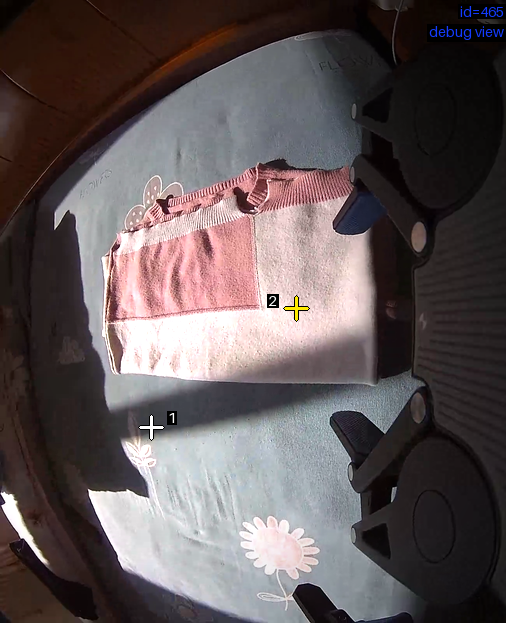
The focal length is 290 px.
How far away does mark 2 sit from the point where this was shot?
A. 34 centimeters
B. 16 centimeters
A. 34 centimeters
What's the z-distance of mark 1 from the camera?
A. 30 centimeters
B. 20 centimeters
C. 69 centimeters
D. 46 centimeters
D. 46 centimeters
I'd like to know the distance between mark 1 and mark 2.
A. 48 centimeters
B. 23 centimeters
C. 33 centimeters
C. 33 centimeters
